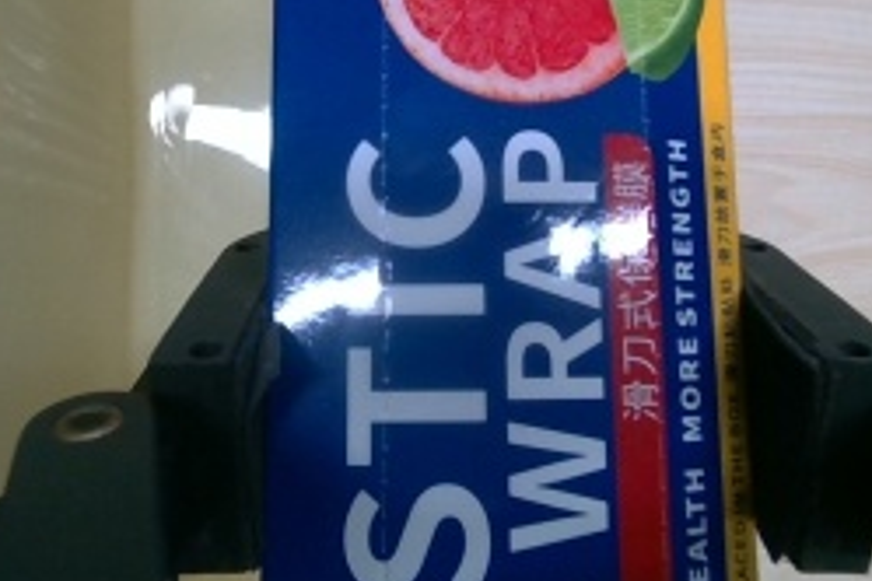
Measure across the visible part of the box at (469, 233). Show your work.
Real span ≈ 5.1 cm
Edge pixels: (275, 235), (734, 231)
Span in pixels = sqrt((734 - 275)^2 + (235 - 231)^2) = 459 px
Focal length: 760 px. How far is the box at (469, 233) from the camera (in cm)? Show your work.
Depth = focal length * real span / span in pixels = 760 * 5.1 / 459 = 8.4 cm
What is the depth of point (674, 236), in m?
0.08
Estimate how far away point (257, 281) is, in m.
0.09
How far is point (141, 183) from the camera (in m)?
0.30
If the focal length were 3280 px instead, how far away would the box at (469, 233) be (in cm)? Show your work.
Depth = focal length * real span / span in pixels = 3280 * 5.1 / 459 = 36.4 cm
